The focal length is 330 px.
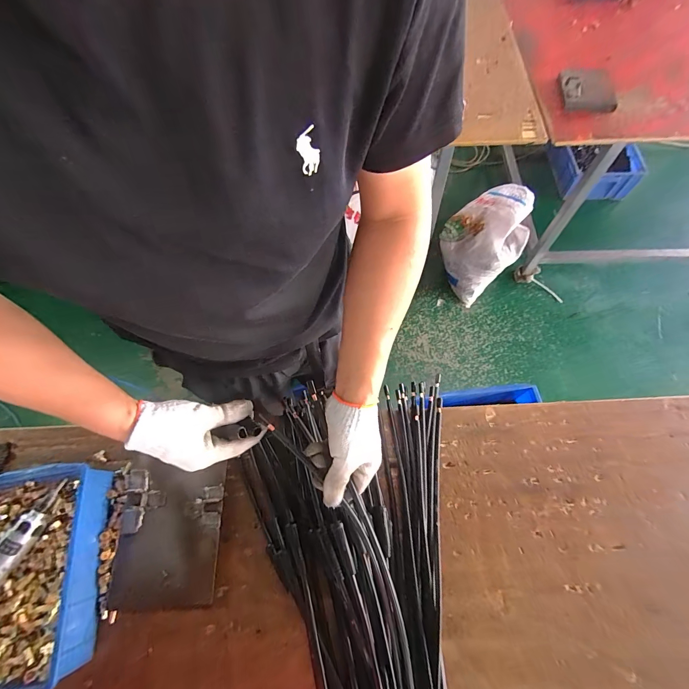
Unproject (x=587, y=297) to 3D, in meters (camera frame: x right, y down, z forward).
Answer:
(1.156, -0.223, 1.573)

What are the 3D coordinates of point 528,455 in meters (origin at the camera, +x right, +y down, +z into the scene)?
(0.333, 0.200, 0.598)

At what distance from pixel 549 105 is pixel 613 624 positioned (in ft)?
4.197

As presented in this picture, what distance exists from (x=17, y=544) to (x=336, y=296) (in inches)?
23.55

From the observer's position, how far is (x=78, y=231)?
0.219 metres

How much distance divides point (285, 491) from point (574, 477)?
0.503 meters

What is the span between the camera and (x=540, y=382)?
141.7cm

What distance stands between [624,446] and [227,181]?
2.474 ft

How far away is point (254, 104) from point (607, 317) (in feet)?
6.092

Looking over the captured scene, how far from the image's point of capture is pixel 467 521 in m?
0.555

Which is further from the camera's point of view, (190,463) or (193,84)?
(190,463)

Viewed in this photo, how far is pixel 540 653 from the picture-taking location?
482 millimetres

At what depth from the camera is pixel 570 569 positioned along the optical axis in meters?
0.524

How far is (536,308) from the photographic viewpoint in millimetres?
1598

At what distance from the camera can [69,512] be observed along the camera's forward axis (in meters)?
0.535

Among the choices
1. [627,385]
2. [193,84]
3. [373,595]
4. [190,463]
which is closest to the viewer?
[193,84]

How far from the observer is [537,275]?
1.647 metres

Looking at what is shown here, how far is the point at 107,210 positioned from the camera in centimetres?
21.6

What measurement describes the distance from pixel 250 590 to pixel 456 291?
143.1 centimetres

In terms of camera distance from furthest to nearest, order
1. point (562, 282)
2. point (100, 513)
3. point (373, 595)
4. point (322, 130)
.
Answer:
point (562, 282) > point (100, 513) > point (373, 595) > point (322, 130)

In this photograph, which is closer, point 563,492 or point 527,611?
point 527,611

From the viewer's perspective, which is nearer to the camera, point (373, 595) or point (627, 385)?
point (373, 595)

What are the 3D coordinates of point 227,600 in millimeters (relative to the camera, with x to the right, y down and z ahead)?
(-187, 409, 529)
